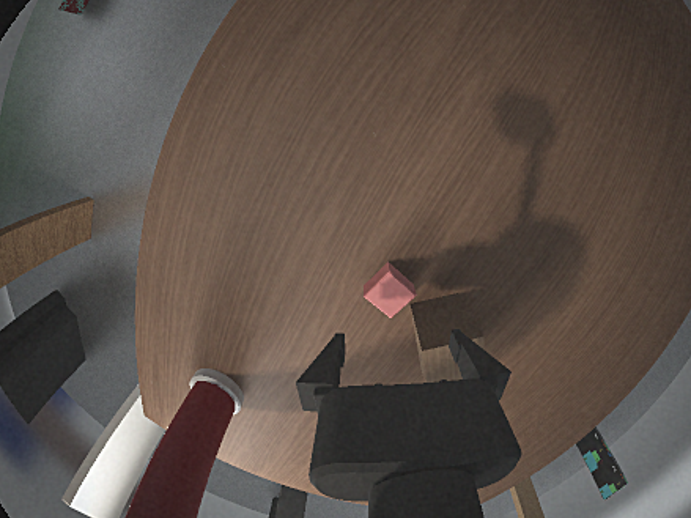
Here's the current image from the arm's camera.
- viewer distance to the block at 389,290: 0.247 meters.
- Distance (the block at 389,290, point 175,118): 0.294 meters.
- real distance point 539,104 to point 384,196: 0.193 meters.
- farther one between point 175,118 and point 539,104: Point 175,118.
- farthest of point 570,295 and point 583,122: Point 570,295.
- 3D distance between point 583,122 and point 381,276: 0.290 meters.
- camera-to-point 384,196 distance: 0.244 meters.
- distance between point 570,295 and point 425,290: 0.205 meters.
